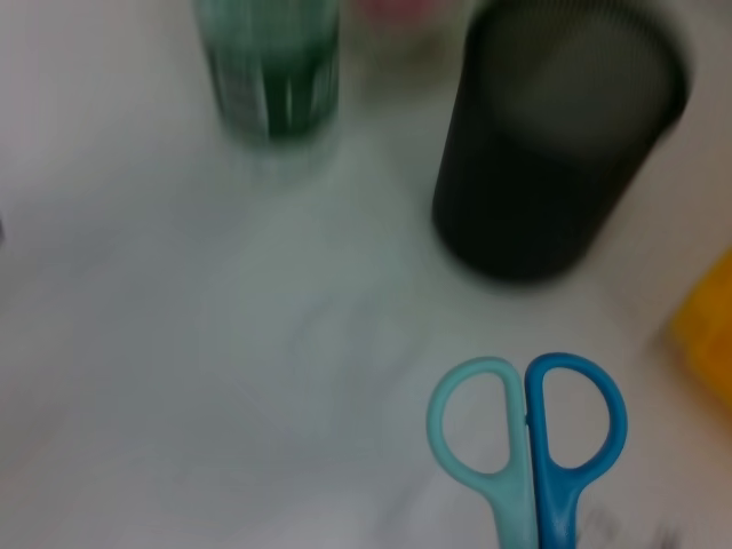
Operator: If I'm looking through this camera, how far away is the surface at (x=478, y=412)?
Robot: about 30.3 centimeters
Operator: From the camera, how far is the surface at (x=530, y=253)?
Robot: about 30.0 centimeters
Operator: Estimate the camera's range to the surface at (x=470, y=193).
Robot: about 28.4 centimeters
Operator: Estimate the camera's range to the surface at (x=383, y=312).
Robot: about 32.1 centimeters
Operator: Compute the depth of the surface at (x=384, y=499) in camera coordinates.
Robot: about 28.6 centimeters
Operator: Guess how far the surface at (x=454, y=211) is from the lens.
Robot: about 30.3 centimeters
